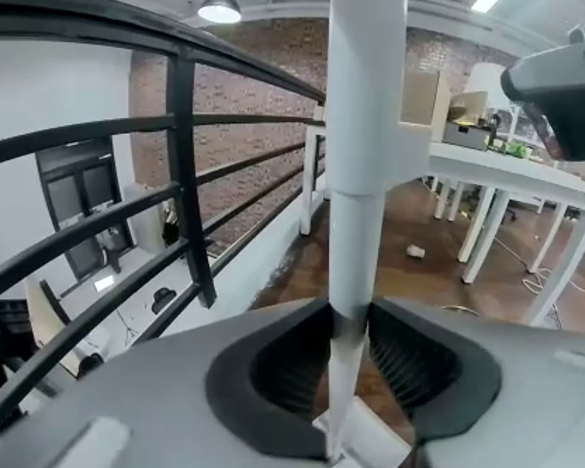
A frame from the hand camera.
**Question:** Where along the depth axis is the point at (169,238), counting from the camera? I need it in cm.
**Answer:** Approx. 531.5 cm

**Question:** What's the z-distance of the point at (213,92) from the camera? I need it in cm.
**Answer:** Approx. 346.6 cm

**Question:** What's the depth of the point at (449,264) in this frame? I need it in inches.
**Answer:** Approx. 46.1 in

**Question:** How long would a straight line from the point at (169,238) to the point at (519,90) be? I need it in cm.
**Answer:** Approx. 617.9 cm

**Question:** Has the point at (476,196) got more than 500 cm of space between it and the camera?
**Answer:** No

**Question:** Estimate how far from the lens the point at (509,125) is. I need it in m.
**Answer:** Approx. 1.885 m

